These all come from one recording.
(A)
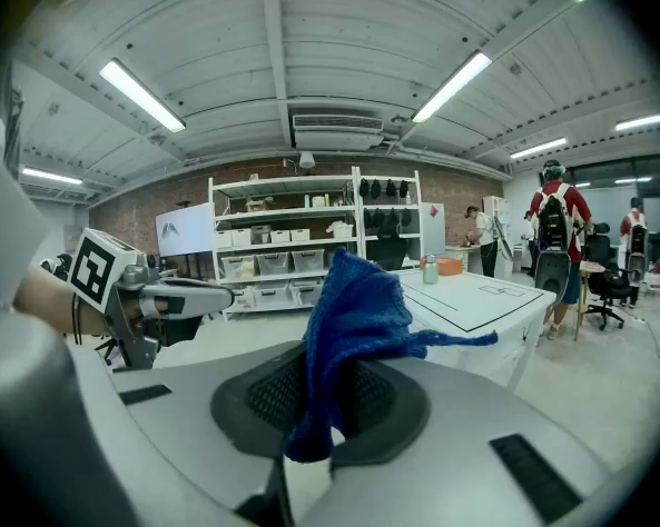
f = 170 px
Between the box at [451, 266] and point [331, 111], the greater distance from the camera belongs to point [331, 111].
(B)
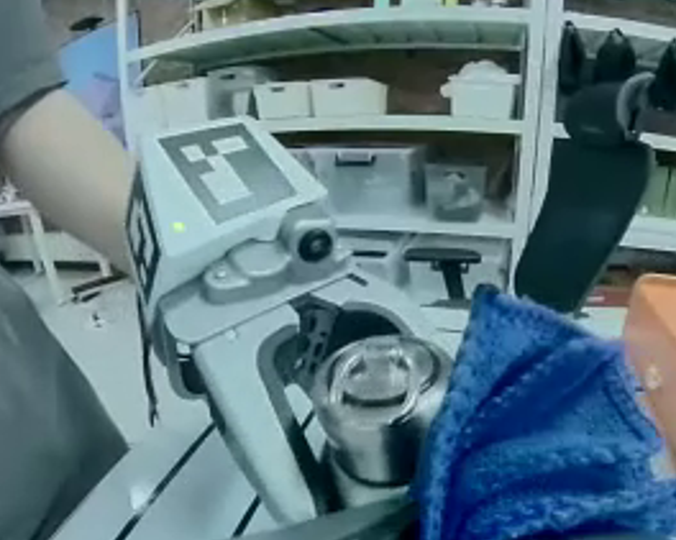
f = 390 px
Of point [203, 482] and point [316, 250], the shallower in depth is point [316, 250].
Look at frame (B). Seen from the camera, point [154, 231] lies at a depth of 0.17 meters.
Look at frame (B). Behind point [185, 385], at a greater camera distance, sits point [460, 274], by 1.00 meters.
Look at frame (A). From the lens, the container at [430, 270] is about 0.74 meters away.
